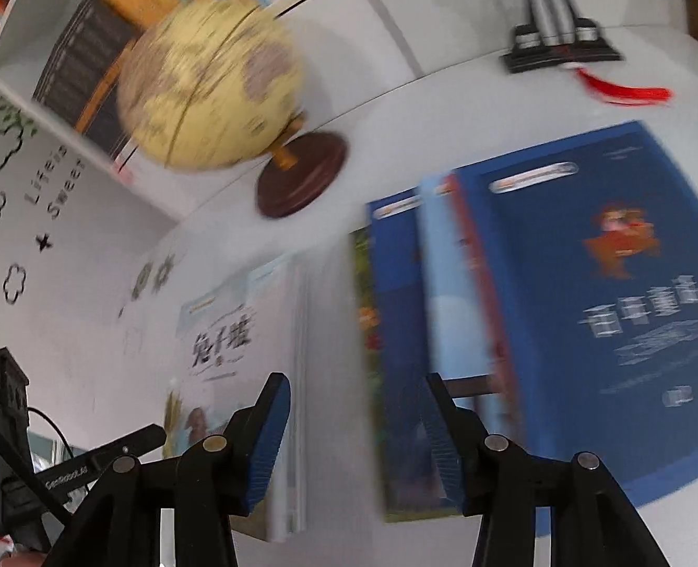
- Estimate how far from the lens the big blue book near (609, 295) is. Report lengths in metres. Digits only.
= 0.123
- Estimate how far from the lens the yellow globe near (212, 86) is. Report lengths in metres. Digits only.
= 0.199
- Estimate how far from the lens the green-edged book near (366, 326) is. Report lengths in metres. Digits only.
= 0.227
- Estimate how far from the lens pixel (176, 241) is. Report lengths in metres. Digits only.
= 0.540
- Estimate how far from the lens pixel (513, 438) is. Report lengths in metres. Digits only.
= 0.126
- Estimate how far from the lens pixel (169, 246) is. Report lengths in metres. Digits only.
= 0.552
- Guess how far pixel (607, 458) is from the lens. Report lengths in metres. Digits only.
= 0.091
- How far off is pixel (304, 433) from whoever took this picture? Report lengths in metres. Digits only.
= 0.219
